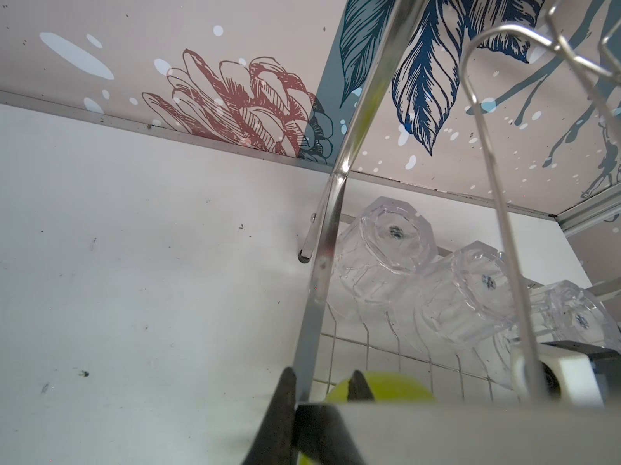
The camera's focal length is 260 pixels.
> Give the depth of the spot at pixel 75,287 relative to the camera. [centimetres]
Estimated at 24.9 centimetres.
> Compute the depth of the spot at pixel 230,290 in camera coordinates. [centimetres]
Its depth is about 28.9 centimetres.
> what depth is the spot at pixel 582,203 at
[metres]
That's 0.562 metres.
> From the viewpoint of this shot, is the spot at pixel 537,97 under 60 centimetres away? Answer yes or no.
Yes.
